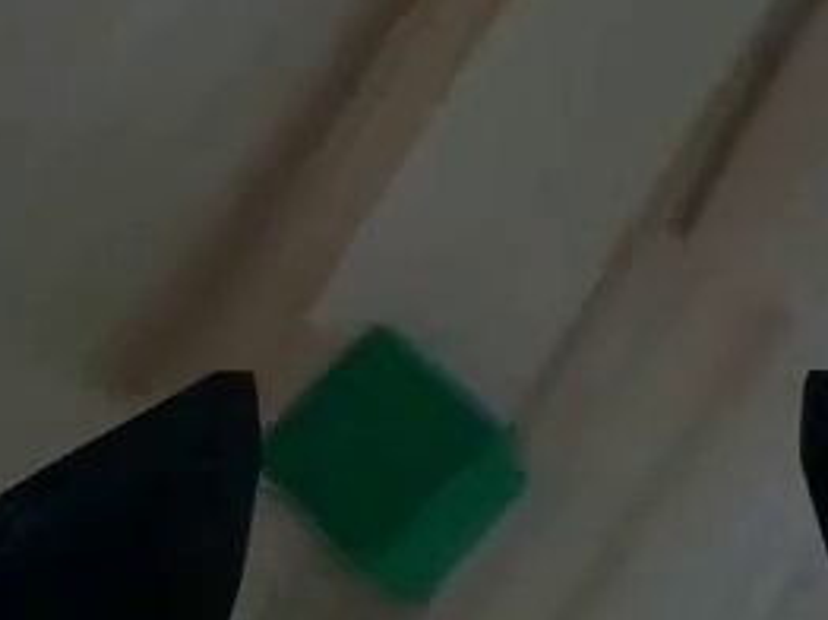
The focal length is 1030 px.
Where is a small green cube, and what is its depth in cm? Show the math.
Location: (390, 457)
Edge pixels: (315, 383), (473, 542)
Size in pixels = √((473 − 315)² + (542 − 383)²) = 224 px
Real size ≈ 3.9 cm
Distance = focal length × real size ÷ size in pixels = 1030 × 3.9 ÷ 224 = 17.9 cm
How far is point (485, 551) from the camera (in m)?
0.182
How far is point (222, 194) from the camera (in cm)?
16.5
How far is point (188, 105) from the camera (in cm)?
16.3
